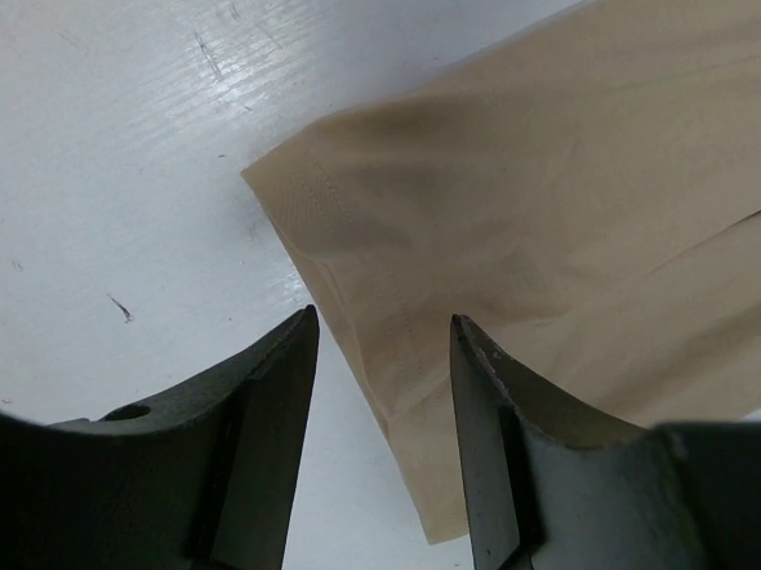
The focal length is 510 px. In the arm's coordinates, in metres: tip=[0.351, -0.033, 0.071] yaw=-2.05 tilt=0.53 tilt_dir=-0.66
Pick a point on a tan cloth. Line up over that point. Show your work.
Tan cloth: at (578, 192)
Where the gripper would land: (375, 260)
Error right in the image ≈ 0.083 m
Error up in the image ≈ 0.024 m
Image right, in the arm's axes = (cos(yaw), sin(yaw)) = (cos(-2.05), sin(-2.05)) = (-0.461, -0.887)
Image up, in the arm's axes = (-sin(yaw), cos(yaw)) = (0.887, -0.461)
Move = error right * image right + error up * image up = 0.083 * (-0.461, -0.887) + 0.024 * (0.887, -0.461) = (-0.017, -0.085) m
Goal = tip + move = (0.351, -0.033) + (-0.017, -0.085) = (0.334, -0.118) m
Distance to move = sqrt((-0.017)^2 + (-0.085)^2) = 0.087 m
Lined up already (within 0.02 m)? 0.087 >= 0.02, so no
